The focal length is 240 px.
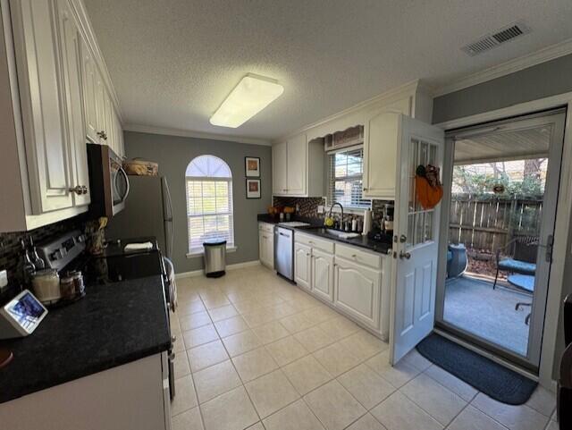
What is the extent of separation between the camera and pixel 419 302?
2.18 metres

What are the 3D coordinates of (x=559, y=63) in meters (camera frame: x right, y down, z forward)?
(1.80, -0.99, 1.57)

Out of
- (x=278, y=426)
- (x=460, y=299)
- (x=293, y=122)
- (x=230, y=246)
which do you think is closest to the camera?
(x=278, y=426)

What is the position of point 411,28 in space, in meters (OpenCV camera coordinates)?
(0.74, -1.09, 1.40)

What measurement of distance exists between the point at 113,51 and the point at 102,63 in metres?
0.20

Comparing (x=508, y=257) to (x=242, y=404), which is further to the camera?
(x=508, y=257)

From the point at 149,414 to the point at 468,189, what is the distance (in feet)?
9.31

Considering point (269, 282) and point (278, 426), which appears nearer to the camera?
point (278, 426)

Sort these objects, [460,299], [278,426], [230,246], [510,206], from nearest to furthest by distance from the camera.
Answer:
[278,426] → [510,206] → [460,299] → [230,246]

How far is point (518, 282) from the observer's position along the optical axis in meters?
2.13

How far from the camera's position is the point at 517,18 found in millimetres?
1316

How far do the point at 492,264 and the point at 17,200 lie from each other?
327 centimetres

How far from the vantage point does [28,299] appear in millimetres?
1014

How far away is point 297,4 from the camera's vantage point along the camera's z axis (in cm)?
123

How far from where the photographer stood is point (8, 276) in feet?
3.72

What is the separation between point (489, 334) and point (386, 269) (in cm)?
111

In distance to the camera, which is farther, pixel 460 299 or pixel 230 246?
pixel 230 246

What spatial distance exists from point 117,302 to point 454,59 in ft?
8.66

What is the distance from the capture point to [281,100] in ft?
8.29

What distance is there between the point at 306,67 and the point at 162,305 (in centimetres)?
189

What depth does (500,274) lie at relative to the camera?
2.33m

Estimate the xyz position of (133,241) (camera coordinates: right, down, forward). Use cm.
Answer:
(-160, 28, 250)

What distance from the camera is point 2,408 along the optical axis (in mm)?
666
